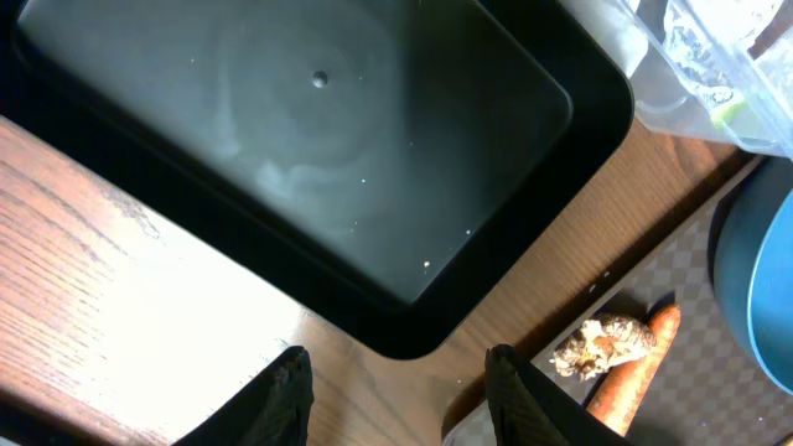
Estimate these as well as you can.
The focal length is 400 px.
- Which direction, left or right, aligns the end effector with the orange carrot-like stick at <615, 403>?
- Right
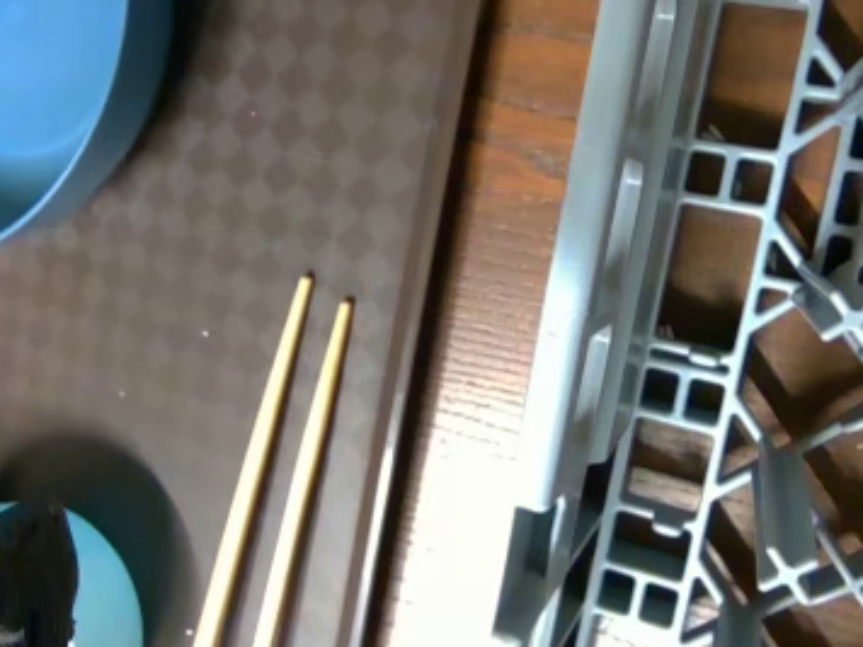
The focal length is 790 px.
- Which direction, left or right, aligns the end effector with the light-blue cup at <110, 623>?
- Left
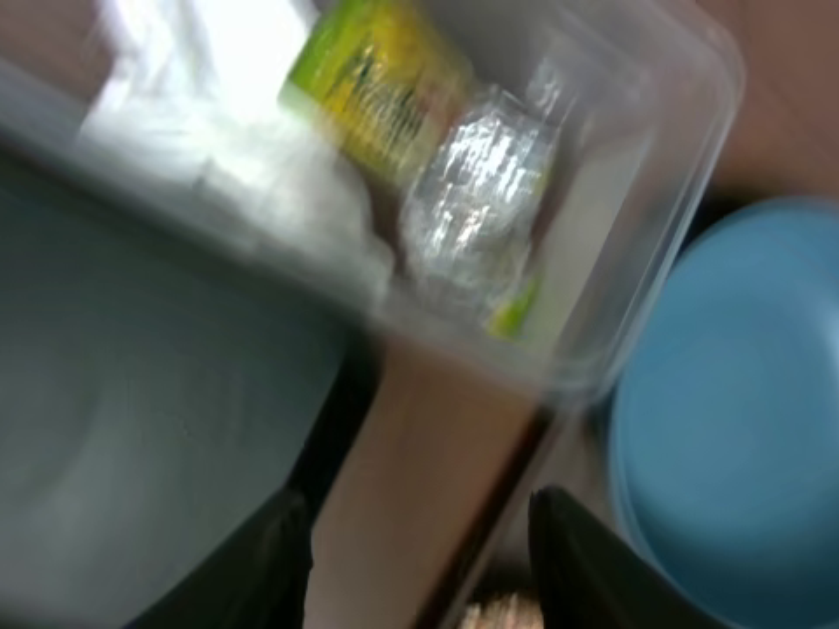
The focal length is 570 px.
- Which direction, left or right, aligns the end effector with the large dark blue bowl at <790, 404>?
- Right
